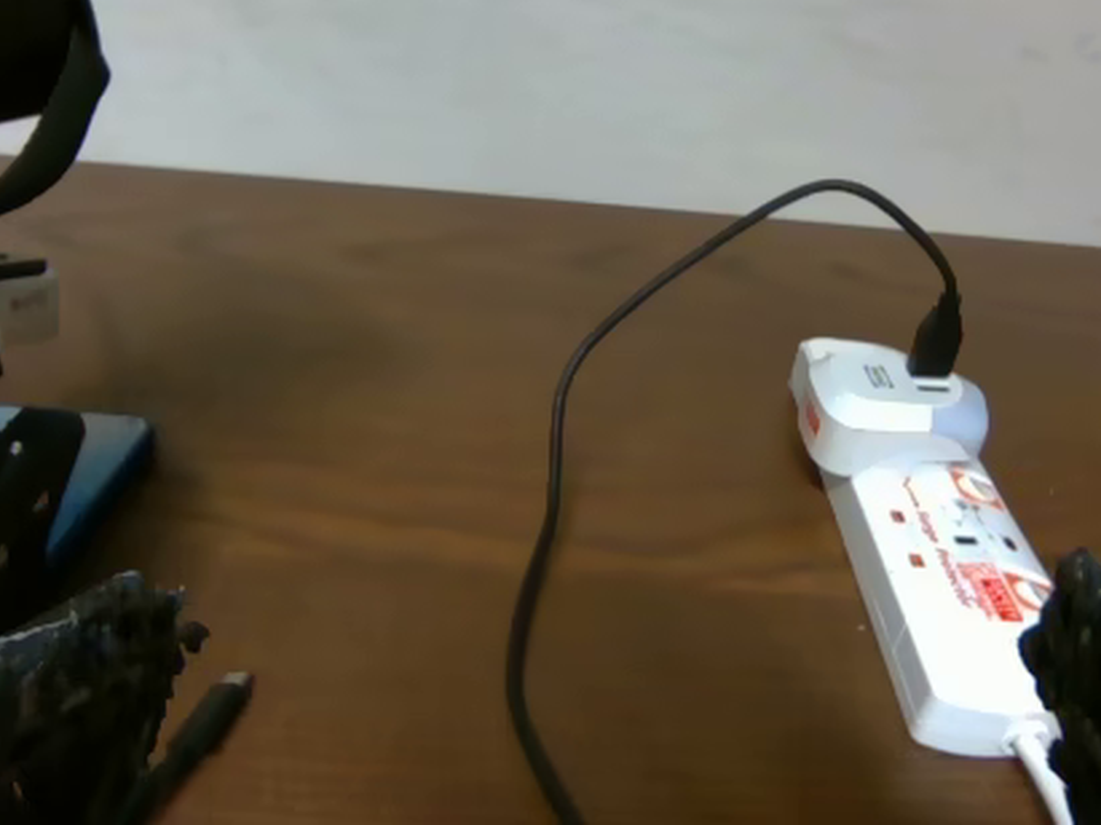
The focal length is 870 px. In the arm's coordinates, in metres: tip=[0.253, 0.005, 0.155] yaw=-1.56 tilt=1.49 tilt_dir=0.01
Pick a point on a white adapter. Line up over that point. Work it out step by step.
White adapter: pixel (955, 585)
Where the gripper would land: below the picture
Offset right in the picture ≈ 0.132 m
Offset up in the picture ≈ 0.152 m
Picture right, in the arm's axes = (cos(yaw), sin(yaw)) = (cos(-1.56), sin(-1.56)) = (0.011, -1.000)
Picture up, in the arm's axes = (-sin(yaw), cos(yaw)) = (1.000, 0.011)
Move = offset right × picture right + offset up × picture up = 0.132 × (0.011, -1.000) + 0.152 × (1.000, 0.011) = (0.153, -0.130) m
Goal = tip + move = (0.253, 0.005) + (0.153, -0.130) = (0.406, -0.125) m
Distance to move = √(0.153² + (-0.130)²) = 0.201 m
Lined up to begin with (within 0.02 m)? 0.201 ≥ 0.02, so no
